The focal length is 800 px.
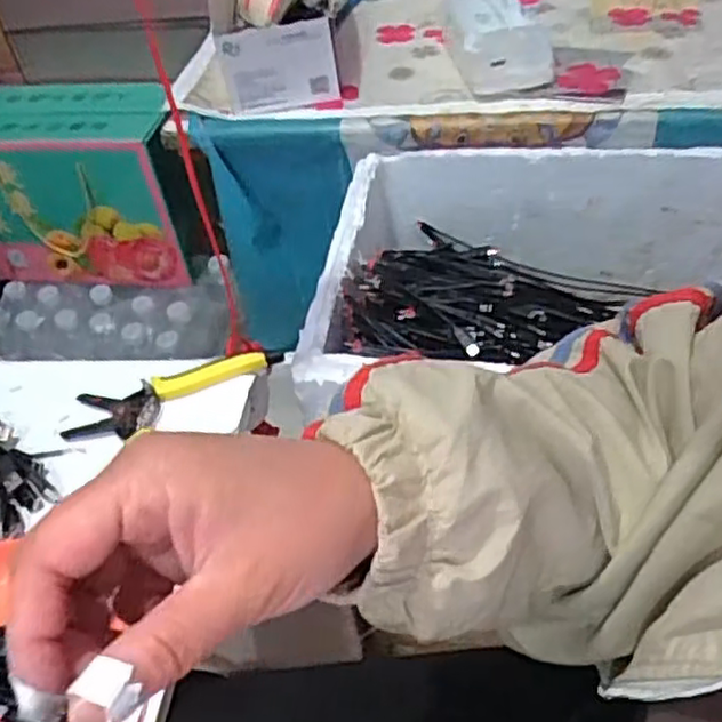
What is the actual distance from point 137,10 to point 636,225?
0.69m

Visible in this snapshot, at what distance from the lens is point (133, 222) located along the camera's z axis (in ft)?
3.61

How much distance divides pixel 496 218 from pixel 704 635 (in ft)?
2.17

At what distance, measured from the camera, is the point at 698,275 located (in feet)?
2.87

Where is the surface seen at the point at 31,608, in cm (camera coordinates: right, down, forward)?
(-9.4, 7.1, 22.9)

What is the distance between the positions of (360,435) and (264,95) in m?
0.67

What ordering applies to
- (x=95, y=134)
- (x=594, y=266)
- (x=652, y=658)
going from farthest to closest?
(x=95, y=134) → (x=594, y=266) → (x=652, y=658)

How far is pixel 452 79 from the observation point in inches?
34.40

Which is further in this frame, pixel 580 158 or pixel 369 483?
pixel 580 158

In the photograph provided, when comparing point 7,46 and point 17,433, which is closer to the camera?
point 17,433

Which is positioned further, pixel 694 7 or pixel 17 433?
pixel 694 7

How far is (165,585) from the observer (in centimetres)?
28.3

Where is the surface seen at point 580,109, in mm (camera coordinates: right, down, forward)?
(225, -257, 816)

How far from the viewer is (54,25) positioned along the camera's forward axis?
1.10 m

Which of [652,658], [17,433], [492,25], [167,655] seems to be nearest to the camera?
[167,655]

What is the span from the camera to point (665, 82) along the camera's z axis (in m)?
0.83

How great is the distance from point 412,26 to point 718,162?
0.41 m

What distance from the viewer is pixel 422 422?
0.920 ft

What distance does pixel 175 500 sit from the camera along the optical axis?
24.2 centimetres

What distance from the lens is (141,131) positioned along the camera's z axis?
1.01 meters

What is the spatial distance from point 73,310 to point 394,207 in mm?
544

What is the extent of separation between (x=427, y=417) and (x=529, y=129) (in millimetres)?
610

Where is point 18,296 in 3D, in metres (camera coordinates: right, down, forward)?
(-0.509, -0.095, 1.199)
